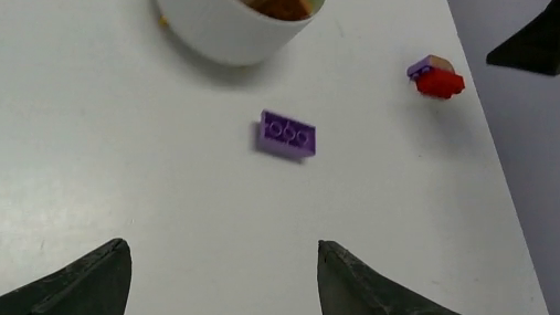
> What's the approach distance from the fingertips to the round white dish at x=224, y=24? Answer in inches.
10.2 inches
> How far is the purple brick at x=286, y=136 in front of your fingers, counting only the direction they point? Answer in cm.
24.3 centimeters
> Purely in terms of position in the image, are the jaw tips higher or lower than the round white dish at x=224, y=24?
lower
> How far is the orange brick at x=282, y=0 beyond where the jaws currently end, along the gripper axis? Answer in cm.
28.4 centimeters
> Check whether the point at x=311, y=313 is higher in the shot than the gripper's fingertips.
no
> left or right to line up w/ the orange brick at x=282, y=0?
right
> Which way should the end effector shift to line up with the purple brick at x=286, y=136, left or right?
right
